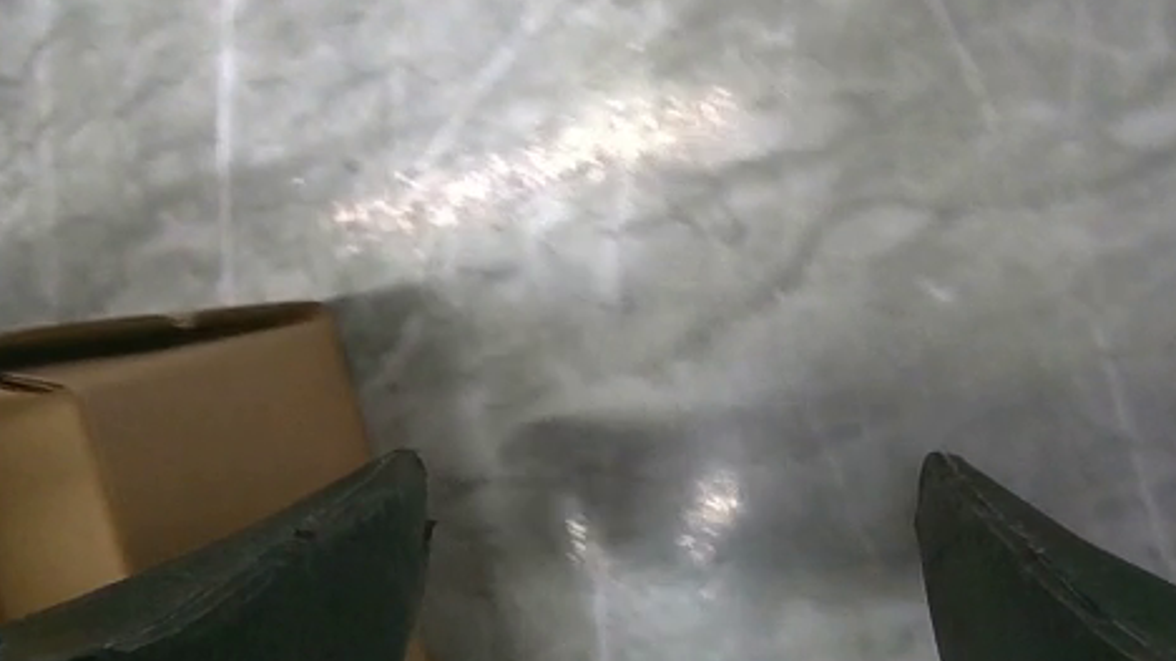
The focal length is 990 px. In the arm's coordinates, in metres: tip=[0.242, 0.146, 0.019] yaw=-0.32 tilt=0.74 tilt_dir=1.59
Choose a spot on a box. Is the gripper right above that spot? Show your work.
Box: at (147, 398)
Where the gripper would land: (693, 457)
Gap right in the image ≈ -0.058 m
Gap up in the image ≈ 0.017 m
Image right, in the arm's axes = (cos(yaw), sin(yaw)) = (cos(-0.32), sin(-0.32)) = (0.949, -0.315)
Image up, in the arm's axes = (-sin(yaw), cos(yaw)) = (0.315, 0.949)
Move = gap right × image right + gap up × image up = -0.058 × (0.949, -0.315) + 0.017 × (0.315, 0.949) = (-0.050, 0.034) m
Target = tip + move = (0.242, 0.146) + (-0.050, 0.034) = (0.192, 0.180) m
Distance to move = √((-0.050)² + 0.034²) = 0.060 m
Lined up (within 0.02 m)? 0.060 ≥ 0.02, so no
